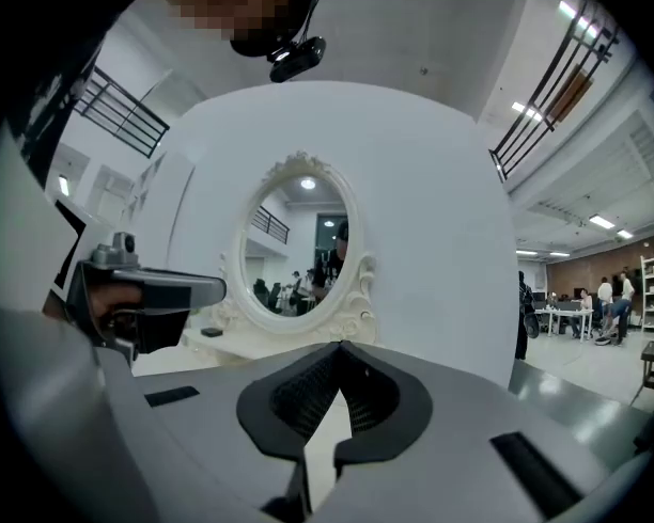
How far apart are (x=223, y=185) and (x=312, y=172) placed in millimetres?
519

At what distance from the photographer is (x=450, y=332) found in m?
0.40

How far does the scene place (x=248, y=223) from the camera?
650mm

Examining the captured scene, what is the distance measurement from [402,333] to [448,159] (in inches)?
27.41

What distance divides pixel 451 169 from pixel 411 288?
51.1cm

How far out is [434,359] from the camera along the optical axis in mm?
389

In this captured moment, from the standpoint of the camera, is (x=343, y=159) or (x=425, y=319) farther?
(x=343, y=159)

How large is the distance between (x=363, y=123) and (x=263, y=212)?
0.61 m

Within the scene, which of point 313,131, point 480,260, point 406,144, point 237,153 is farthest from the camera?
point 237,153

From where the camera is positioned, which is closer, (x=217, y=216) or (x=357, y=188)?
(x=357, y=188)

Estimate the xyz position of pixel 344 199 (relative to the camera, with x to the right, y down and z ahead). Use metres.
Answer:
(0.060, -0.217, 0.537)

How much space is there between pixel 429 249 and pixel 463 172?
1.280 ft

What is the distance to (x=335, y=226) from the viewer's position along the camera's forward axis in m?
0.56

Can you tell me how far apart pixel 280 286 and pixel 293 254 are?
0.13 meters

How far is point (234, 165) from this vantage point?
75.4 cm

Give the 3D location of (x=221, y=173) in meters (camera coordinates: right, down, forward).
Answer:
(-0.606, -0.502, 0.777)

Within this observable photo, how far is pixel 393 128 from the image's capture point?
1.861ft

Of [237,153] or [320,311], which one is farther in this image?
[237,153]

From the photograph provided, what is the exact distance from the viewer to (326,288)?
0.53 m

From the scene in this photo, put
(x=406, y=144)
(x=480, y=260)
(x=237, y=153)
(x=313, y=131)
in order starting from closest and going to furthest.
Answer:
1. (x=480, y=260)
2. (x=406, y=144)
3. (x=313, y=131)
4. (x=237, y=153)

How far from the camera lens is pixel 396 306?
44.5 centimetres

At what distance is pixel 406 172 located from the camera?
516mm

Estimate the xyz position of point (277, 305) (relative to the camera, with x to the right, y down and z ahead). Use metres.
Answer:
(-0.181, 0.160, 0.564)
